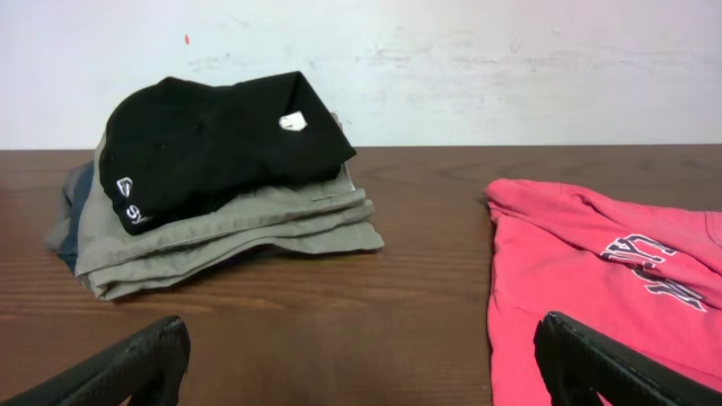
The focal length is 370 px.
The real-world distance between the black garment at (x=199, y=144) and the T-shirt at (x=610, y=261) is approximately 43 cm.
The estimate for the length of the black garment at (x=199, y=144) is 23 cm.
